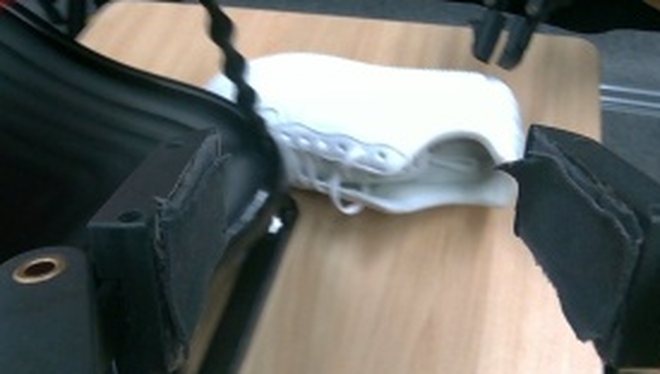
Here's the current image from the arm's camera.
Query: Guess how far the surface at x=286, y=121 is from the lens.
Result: 392 millimetres
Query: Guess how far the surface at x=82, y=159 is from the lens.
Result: 334 millimetres
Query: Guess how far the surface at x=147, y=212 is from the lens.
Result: 77 millimetres
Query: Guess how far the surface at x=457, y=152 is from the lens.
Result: 395 millimetres
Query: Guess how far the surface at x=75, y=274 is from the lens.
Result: 70 millimetres
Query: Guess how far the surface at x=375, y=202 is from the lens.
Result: 384 millimetres
